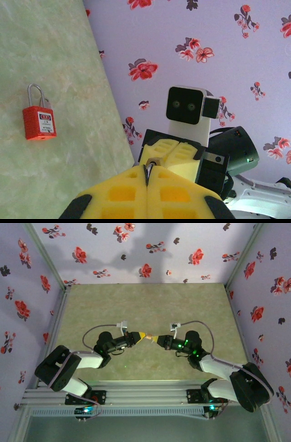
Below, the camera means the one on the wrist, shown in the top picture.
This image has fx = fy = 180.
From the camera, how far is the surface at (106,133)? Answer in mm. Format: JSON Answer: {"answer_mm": 510}
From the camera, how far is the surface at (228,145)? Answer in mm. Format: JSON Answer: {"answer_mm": 265}
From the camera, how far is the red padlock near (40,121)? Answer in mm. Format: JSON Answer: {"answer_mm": 251}
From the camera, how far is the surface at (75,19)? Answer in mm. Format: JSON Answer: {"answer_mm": 540}
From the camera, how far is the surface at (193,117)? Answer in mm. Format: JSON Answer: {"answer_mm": 206}
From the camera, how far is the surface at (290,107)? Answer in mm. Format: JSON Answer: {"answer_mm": 664}
